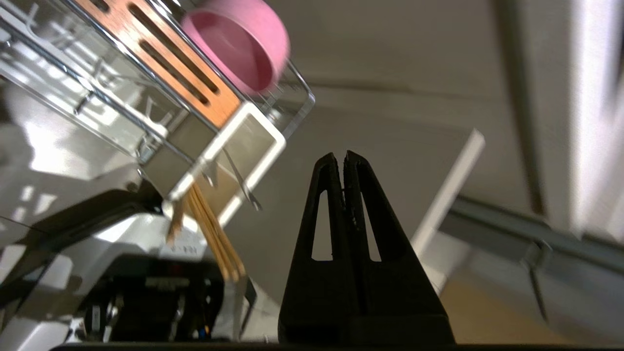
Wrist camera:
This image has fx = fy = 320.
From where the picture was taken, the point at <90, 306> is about 60.4 centimetres away.
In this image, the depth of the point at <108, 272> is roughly 61.8 centimetres.
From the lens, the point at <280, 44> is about 33.8 centimetres away.
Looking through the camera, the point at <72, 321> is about 60.2 centimetres away.
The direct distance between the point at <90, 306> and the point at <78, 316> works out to 2.9 centimetres.
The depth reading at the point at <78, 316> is 60.4 centimetres.
